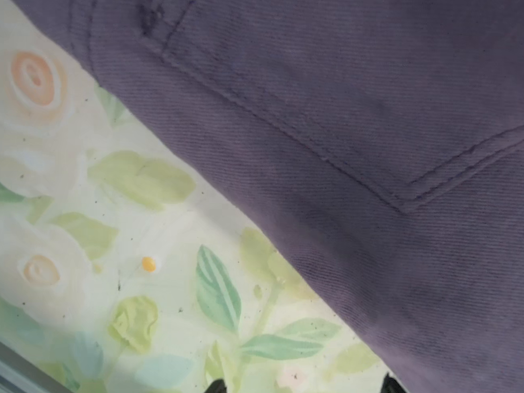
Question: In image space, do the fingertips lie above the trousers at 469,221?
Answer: no

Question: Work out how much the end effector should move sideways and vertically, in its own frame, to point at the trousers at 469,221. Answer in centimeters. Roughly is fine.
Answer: right 6, then up 5

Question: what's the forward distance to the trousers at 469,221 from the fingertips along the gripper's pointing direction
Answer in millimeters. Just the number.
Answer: 30

